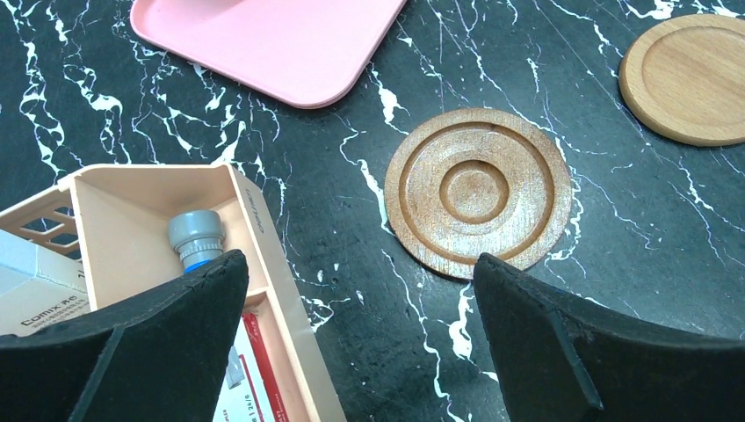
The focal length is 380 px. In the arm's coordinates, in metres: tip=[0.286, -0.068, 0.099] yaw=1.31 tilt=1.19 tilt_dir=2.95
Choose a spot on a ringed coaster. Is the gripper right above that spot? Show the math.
Ringed coaster: pixel (479, 189)
Spot straight below the gripper: (384, 287)
Error right in the image ≈ 0.060 m
Error up in the image ≈ 0.057 m
Image right, in the arm's axes = (cos(yaw), sin(yaw)) = (cos(1.31), sin(1.31)) = (0.258, 0.966)
Image up, in the arm's axes = (-sin(yaw), cos(yaw)) = (-0.966, 0.258)
Move = error right × image right + error up × image up = 0.060 × (0.258, 0.966) + 0.057 × (-0.966, 0.258) = (-0.040, 0.073) m
Goal = tip + move = (0.286, -0.068) + (-0.040, 0.073) = (0.246, 0.005) m
Distance to move = √((-0.040)² + 0.073²) = 0.083 m
Lined up (within 0.02 m)? 0.083 ≥ 0.02, so no
